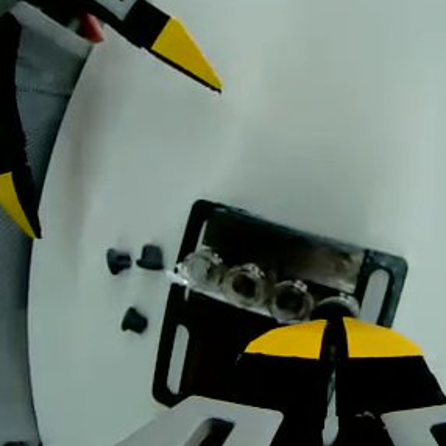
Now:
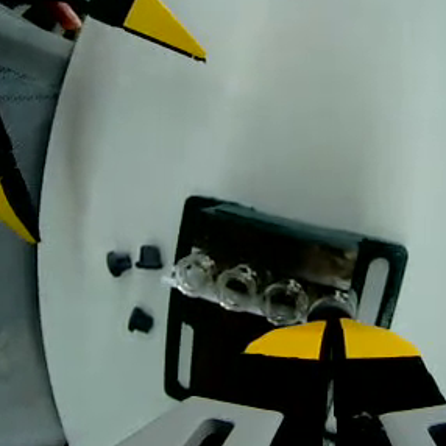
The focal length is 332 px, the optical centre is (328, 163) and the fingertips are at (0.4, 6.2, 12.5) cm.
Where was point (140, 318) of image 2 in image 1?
[135, 318]
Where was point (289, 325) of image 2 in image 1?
[291, 323]
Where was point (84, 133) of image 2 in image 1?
[93, 132]
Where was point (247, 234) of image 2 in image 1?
[254, 236]
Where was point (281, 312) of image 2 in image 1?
[286, 312]
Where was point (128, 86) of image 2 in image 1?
[143, 93]
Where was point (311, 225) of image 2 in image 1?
[313, 234]
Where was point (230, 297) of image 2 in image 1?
[234, 296]
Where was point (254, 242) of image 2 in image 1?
[261, 245]
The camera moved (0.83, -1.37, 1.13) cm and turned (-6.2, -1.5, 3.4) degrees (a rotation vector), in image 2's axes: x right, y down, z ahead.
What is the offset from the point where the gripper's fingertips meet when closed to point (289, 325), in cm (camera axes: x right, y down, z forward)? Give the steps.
Same point in image 1: (291, 323)
Lens distortion: noticeable, but triangulation still works here
Without the rotation = (291, 323) rotated by (6.2, 1.5, -3.4) degrees = (309, 282)
Disparity in y = 282 - 325 = -43 px
Pixels from centre = 282 - 163 = 119 px
Depth = (focal length * move down - pixels from centre * move ahead) / disparity = (332 * (-1.37) - 119 * 1.13) / (-43) = (-454.84 - 134.47) / (-43) = -589.31 / (-43) = 13.7 cm
Right of the camera: about -1.8 cm
Down from the camera: about 7.3 cm
Offset = (right, down, depth) - fingertips = (-1.8, 7.3, 13.7) - (0.4, 6.2, 12.5) = (-2.2, 1.1, 1.2) cm
Between the fingers? maybe
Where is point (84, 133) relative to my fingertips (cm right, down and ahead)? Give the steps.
Same point in image 1: (93, 132)
Lens distortion: too large to triangulate
Depth by eye: about 21.4 cm
Right of the camera: about -19.6 cm
Down from the camera: about -2.4 cm
Offset = (right, down, depth) - fingertips = (-19.6, -2.4, 21.4) - (0.4, 6.2, 12.5) = (-20.0, -8.6, 8.9) cm
Between the fingers? no
